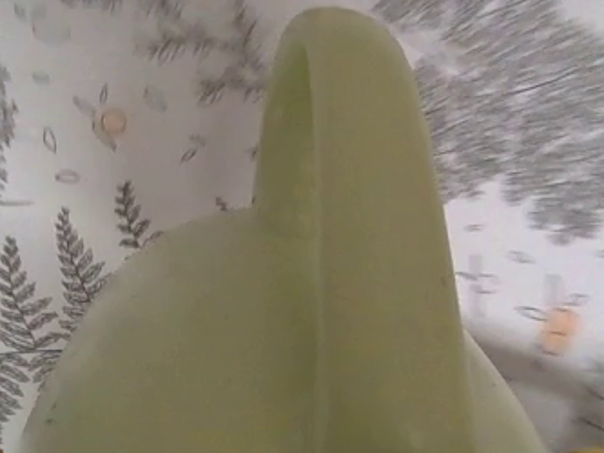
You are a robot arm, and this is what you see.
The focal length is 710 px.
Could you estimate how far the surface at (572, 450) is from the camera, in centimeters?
24.9
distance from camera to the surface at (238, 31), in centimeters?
22.0
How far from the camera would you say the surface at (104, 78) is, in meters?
0.212
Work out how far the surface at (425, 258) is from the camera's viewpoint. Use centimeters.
7.0
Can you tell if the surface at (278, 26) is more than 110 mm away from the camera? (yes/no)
Yes
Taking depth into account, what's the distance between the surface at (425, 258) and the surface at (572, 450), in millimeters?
211
